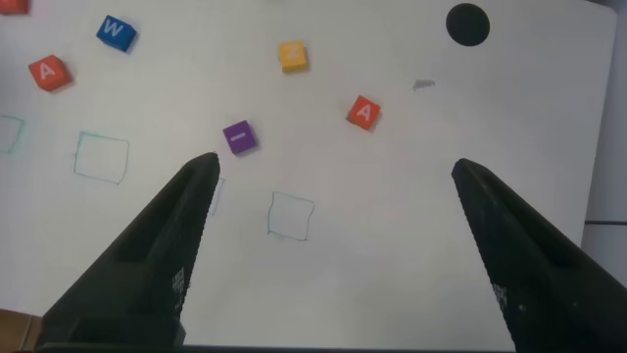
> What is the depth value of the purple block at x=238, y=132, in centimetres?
Roughly 36 centimeters.
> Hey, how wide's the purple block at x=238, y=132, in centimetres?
Roughly 3 centimeters.
